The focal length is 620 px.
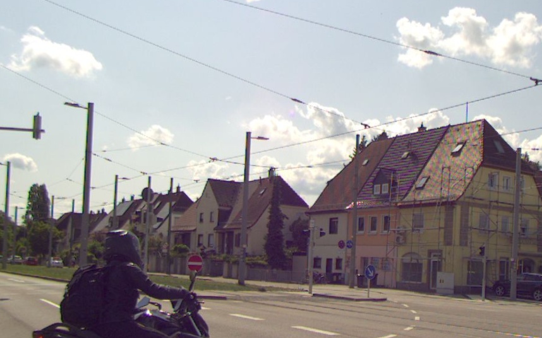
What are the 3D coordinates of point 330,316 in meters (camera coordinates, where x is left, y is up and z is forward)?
(-1.40, -3.33, 14.34)

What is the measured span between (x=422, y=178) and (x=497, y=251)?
7588 mm

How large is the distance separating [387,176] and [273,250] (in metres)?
14.6

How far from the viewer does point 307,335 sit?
33.5ft

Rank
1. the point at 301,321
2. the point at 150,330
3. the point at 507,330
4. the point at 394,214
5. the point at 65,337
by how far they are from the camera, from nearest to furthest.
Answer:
1. the point at 65,337
2. the point at 150,330
3. the point at 301,321
4. the point at 507,330
5. the point at 394,214

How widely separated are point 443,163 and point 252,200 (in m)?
31.6

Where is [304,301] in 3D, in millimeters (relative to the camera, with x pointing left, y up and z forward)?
(-1081, -4069, 19497)

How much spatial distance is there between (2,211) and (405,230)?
33210 millimetres

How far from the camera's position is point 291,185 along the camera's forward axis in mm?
71112

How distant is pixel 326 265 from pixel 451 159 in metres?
15.0

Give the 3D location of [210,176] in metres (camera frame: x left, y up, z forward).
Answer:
(7.27, -0.94, 77.39)

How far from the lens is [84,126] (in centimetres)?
3241

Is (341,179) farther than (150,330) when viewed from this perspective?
Yes

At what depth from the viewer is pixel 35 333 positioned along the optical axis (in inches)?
169

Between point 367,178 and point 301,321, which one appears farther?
point 367,178

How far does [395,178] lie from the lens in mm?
46673

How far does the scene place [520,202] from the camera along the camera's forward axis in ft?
150

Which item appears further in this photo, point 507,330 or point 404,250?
point 404,250

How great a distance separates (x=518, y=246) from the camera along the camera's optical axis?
1785 inches

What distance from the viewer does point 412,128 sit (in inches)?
2114

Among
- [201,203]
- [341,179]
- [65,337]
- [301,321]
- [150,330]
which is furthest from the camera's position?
[201,203]

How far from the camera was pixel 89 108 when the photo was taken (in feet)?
107

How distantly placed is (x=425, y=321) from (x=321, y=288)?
12172mm
